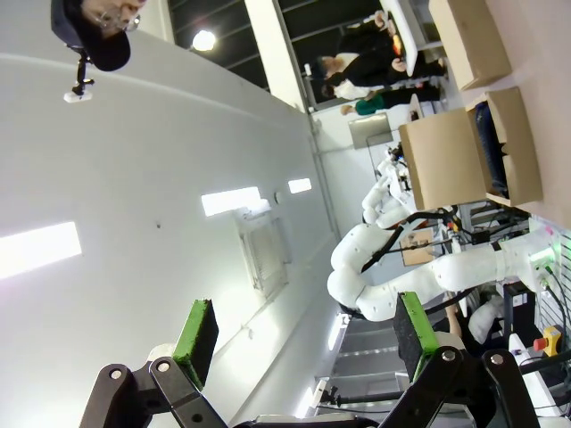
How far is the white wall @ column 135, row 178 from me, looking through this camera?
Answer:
1.91 m, roughly.
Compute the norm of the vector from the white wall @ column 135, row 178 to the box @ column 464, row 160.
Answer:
Straight line: 1.83 m.
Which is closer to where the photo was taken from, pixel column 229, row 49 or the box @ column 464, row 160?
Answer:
The closer one is the box @ column 464, row 160.
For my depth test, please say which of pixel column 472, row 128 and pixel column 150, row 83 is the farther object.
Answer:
I'd go with pixel column 150, row 83.
